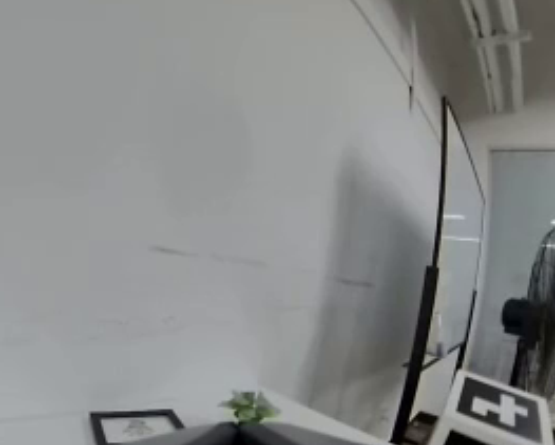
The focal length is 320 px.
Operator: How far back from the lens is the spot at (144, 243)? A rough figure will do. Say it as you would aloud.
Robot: Twenty-one inches
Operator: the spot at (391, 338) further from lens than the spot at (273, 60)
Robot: Yes
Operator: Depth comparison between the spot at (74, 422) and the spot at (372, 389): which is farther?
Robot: The spot at (372, 389)
